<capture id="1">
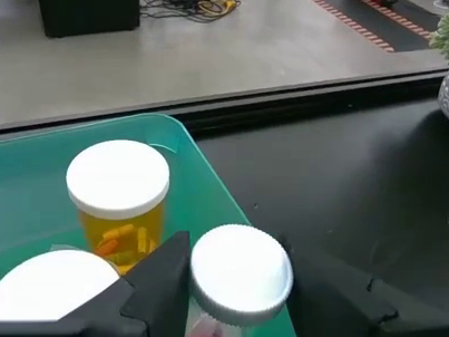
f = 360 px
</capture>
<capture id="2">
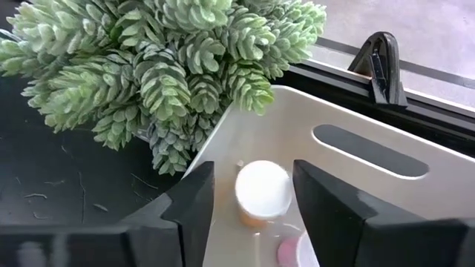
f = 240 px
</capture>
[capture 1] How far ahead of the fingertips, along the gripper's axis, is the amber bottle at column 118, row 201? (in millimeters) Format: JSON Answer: {"answer_mm": 41}
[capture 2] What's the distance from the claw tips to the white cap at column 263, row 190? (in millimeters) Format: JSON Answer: {"answer_mm": 10}
